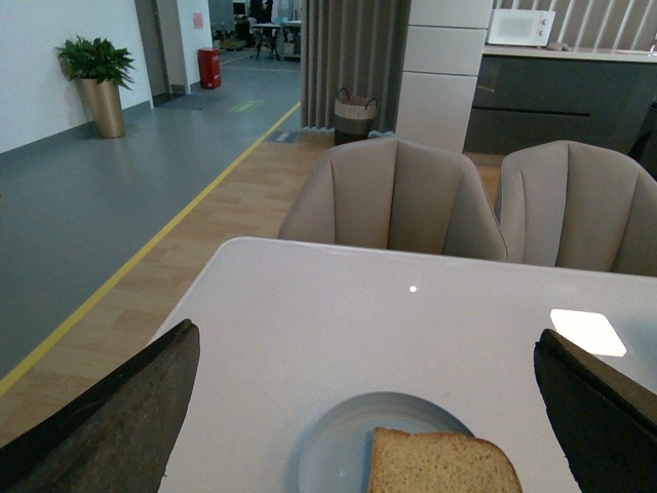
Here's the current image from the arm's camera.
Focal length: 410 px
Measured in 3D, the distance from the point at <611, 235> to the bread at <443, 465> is 72 cm.
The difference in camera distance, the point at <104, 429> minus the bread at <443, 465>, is -33 cm.
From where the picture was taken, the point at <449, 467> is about 39 cm away.
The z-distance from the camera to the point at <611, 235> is 86 cm.
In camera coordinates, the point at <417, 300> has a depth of 73 cm.
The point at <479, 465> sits 39 cm from the camera.
